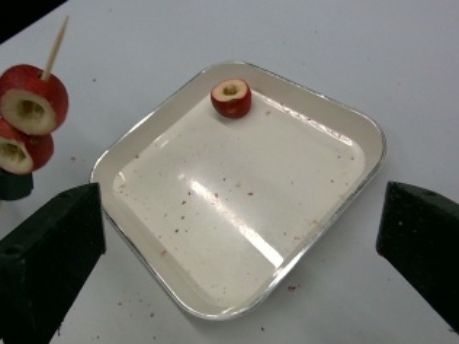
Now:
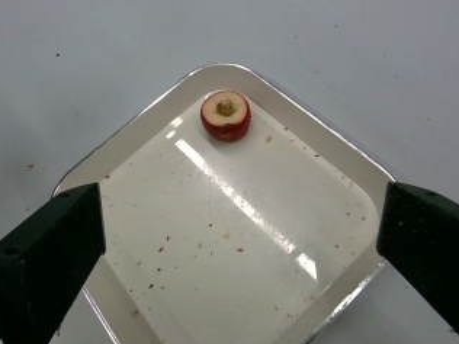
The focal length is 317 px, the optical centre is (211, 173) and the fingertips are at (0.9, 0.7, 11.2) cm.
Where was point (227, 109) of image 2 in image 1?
[231, 90]
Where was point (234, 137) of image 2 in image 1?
[239, 113]
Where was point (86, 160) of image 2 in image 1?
[118, 143]
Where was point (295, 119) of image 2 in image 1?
[288, 95]
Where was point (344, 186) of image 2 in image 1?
[334, 137]
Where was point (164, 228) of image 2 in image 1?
[186, 186]
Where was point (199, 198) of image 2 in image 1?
[214, 161]
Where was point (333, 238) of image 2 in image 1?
[328, 176]
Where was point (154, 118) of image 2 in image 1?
[173, 108]
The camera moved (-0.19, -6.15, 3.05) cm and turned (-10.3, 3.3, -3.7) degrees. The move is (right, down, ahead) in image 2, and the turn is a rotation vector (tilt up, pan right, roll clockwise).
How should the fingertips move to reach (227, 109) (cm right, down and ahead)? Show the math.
Match in image 1: (231, 90)
Lens distortion: small
Corrected for the turn = (231, 90) rotated by (10.3, -3.3, 3.7) degrees = (221, 27)
Disparity in y = 27 − 109 = -82 px
Pixels from centre = 27 − 173 = -146 px
Depth = (focal length × move down − pixels from centre × move ahead) / disparity = (317 × (-6.15) − (-146) × 3.05) / (-82) = (-1949.55 − (-445.3)) / (-82) = -1504.25 / (-82) = 18.3 cm
Right of the camera = (x − centre x) × depth / focal length = (227 − 211) × 18.3 / 317 = 0.9 cm
Down from the camera = (y − centre y) × depth / focal length = (109 − 173) × 18.3 / 317 = -3.7 cm
From the fingertips = (right, down, depth) − fingertips = (0.9, -3.7, 18.3) − (0.9, 0.7, 11.2) = (0.0, -4.4, 7.1) cm
Between the fingers? no
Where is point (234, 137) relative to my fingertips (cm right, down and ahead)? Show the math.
Match in image 1: (239, 113)
Lens distortion: small
Corrected for the turn = (239, 113) rotated by (10.3, -3.3, 3.7) degrees = (228, 53)
Disparity in y = 53 − 137 = -84 px
Pixels from centre = 53 − 173 = -120 px
Depth = (focal length × move down − pixels from centre × move ahead) / disparity = (317 × (-6.15) − (-120) × 3.05) / (-84) = (-1949.55 − (-366)) / (-84) = -1583.55 / (-84) = 18.9 cm
Right of the camera = (x − centre x) × depth / focal length = (234 − 211) × 18.9 / 317 = 1.4 cm
Down from the camera = (y − centre y) × depth / focal length = (137 − 173) × 18.9 / 317 = -2.1 cm
From the fingertips = (right, down, depth) − fingertips = (1.4, -2.1, 18.9) − (0.9, 0.7, 11.2) = (0.5, -2.8, 7.7) cm
Between the fingers? no
